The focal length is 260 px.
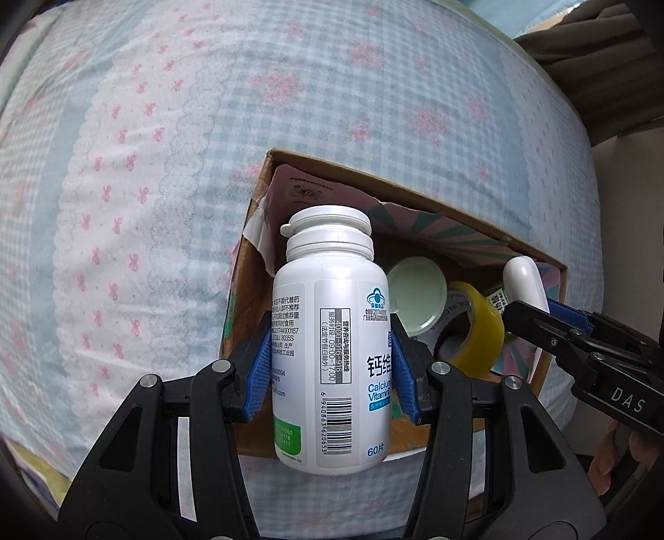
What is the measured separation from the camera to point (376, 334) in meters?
0.09

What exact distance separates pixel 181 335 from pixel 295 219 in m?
0.17

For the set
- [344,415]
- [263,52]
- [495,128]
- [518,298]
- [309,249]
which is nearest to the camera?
[344,415]

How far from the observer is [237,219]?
0.20 meters

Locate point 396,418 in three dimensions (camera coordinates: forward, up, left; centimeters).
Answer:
(16.9, -13.1, -5.1)

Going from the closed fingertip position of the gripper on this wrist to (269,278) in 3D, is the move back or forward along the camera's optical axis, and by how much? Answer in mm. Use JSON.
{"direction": "forward", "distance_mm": 68}

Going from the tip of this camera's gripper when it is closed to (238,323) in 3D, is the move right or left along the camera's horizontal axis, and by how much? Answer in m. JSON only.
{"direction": "left", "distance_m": 0.047}

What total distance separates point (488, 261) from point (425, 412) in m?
0.20

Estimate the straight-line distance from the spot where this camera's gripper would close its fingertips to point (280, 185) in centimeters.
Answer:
7.8

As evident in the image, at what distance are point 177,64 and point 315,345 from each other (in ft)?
1.00

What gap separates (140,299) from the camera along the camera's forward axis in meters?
0.18

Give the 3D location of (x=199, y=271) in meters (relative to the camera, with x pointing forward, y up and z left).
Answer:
(0.194, -0.014, 0.111)

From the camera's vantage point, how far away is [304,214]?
0.344 ft

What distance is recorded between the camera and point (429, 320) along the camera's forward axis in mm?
204

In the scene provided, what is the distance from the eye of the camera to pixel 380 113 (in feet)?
0.77

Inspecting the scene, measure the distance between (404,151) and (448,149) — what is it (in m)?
0.06

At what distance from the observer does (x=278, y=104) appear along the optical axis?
21.0cm

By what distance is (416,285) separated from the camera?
0.20m

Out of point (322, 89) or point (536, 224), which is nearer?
point (322, 89)

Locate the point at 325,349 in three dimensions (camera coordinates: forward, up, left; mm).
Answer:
(82, -32, 2)

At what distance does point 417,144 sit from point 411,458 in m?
0.38

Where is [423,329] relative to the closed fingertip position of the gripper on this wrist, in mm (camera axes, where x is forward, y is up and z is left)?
(72, -29, -78)

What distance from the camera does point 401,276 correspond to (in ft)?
0.65

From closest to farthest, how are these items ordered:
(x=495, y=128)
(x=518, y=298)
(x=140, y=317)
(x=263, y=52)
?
(x=518, y=298), (x=140, y=317), (x=263, y=52), (x=495, y=128)

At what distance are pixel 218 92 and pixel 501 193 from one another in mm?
353

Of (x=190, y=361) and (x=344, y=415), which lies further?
(x=190, y=361)

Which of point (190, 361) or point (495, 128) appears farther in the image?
point (495, 128)
